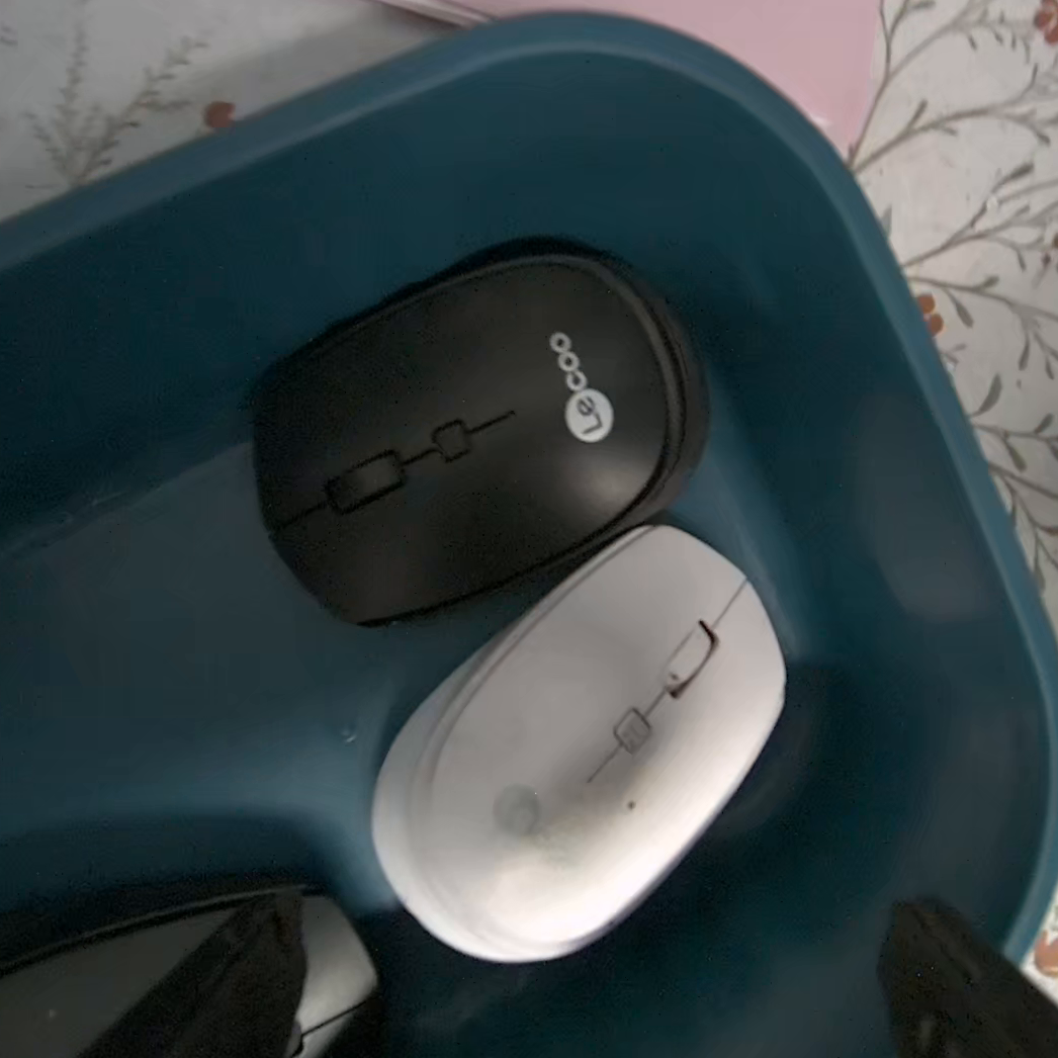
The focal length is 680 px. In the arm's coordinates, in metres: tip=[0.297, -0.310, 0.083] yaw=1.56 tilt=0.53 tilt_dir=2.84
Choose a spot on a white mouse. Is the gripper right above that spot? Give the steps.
White mouse: pixel (580, 750)
Spot straight below the gripper: (555, 849)
Error right in the picture ≈ 0.005 m
Error up in the picture ≈ 0.016 m
Picture right, in the arm's axes = (cos(yaw), sin(yaw)) = (cos(1.56), sin(1.56)) = (0.011, 1.000)
Picture up, in the arm's axes = (-sin(yaw), cos(yaw)) = (-1.000, 0.011)
Move = error right · picture right + error up · picture up = 0.005 · (0.011, 1.000) + 0.016 · (-1.000, 0.011) = (-0.016, 0.005) m
Target = tip + move = (0.297, -0.310) + (-0.016, 0.005) = (0.281, -0.305) m
Distance to move = √((-0.016)² + 0.005²) = 0.017 m
Lined up (within 0.02 m)? 0.017 < 0.02, so yes
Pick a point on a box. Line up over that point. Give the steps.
Box: pixel (979, 572)
Spot straight below the gripper: (555, 849)
Error right in the picture ≈ 0.066 m
Error up in the picture ≈ 0.047 m
Picture right, in the arm's axes = (cos(yaw), sin(yaw)) = (cos(1.56), sin(1.56)) = (0.011, 1.000)
Picture up, in the arm's axes = (-sin(yaw), cos(yaw)) = (-1.000, 0.011)
Move = error right · picture right + error up · picture up = 0.066 · (0.011, 1.000) + 0.047 · (-1.000, 0.011) = (-0.046, 0.067) m
Target = tip + move = (0.297, -0.310) + (-0.046, 0.067) = (0.251, -0.243) m
Distance to move = √((-0.046)² + 0.067²) = 0.081 m
Lined up before moving (within 0.02 m)? 0.081 ≥ 0.02, so no
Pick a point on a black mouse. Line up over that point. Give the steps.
Black mouse: pixel (473, 437)
Spot straight below the gripper: (555, 849)
Error right in the picture ≈ -0.015 m
Error up in the picture ≈ 0.072 m
Picture right, in the arm's axes = (cos(yaw), sin(yaw)) = (cos(1.56), sin(1.56)) = (0.011, 1.000)
Picture up, in the arm's axes = (-sin(yaw), cos(yaw)) = (-1.000, 0.011)
Move = error right · picture right + error up · picture up = -0.015 · (0.011, 1.000) + 0.072 · (-1.000, 0.011) = (-0.072, -0.014) m
Target = tip + move = (0.297, -0.310) + (-0.072, -0.014) = (0.225, -0.324) m
Distance to move = √((-0.072)² + (-0.014)²) = 0.073 m
Lined up before moving (within 0.02 m)? 0.073 ≥ 0.02, so no
